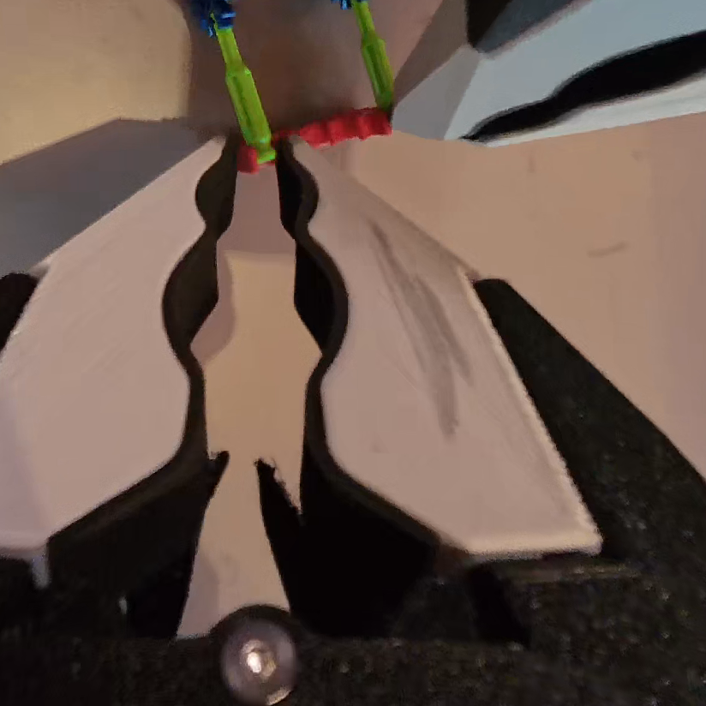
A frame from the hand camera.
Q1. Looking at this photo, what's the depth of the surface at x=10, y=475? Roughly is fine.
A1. roughly 7 centimeters

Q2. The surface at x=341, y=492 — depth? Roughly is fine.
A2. roughly 7 centimeters

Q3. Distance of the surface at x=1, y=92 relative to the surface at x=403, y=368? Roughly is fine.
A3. roughly 12 centimeters

